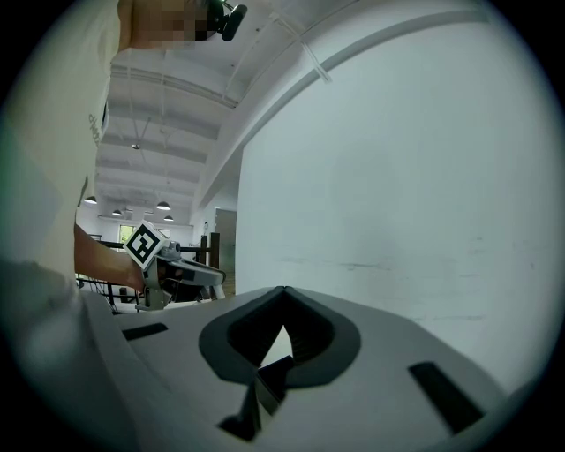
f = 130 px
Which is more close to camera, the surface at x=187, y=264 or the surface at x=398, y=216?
the surface at x=187, y=264

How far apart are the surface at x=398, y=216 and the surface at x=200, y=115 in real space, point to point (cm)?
~351 centimetres

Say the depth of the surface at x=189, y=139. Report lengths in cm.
~273 centimetres

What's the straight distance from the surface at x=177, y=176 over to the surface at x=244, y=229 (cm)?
~495 centimetres

